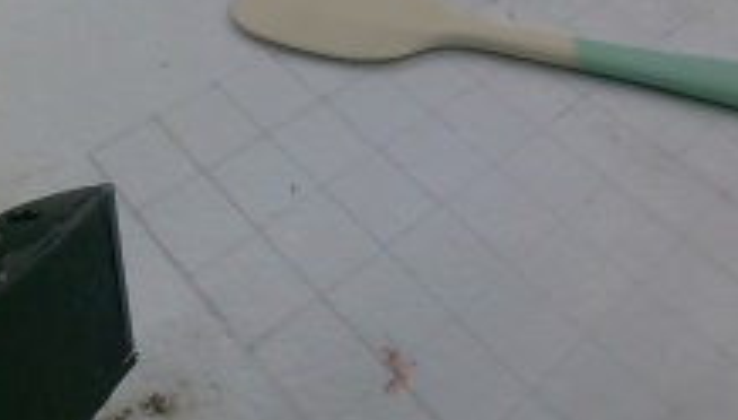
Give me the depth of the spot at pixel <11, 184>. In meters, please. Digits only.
0.185
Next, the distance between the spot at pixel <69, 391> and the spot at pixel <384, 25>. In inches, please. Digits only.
6.3
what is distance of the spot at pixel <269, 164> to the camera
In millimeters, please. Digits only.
191
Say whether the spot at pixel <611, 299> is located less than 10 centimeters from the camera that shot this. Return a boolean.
false
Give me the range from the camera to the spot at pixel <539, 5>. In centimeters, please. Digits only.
23.1
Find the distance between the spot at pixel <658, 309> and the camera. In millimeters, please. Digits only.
168
